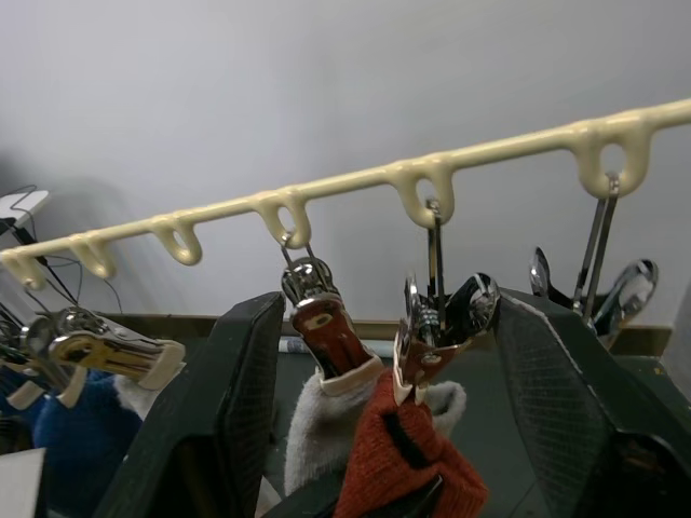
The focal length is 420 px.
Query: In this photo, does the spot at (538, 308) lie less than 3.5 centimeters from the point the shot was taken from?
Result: no
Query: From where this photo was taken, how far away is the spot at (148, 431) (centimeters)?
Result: It's about 6.3 centimeters away.
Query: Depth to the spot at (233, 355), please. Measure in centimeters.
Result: 7.3 centimeters or so.
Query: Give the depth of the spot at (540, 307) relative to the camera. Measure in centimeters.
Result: I'd say 8.6 centimeters.
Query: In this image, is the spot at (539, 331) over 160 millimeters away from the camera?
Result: no
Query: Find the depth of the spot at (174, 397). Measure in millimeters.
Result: Looks like 67 millimeters.
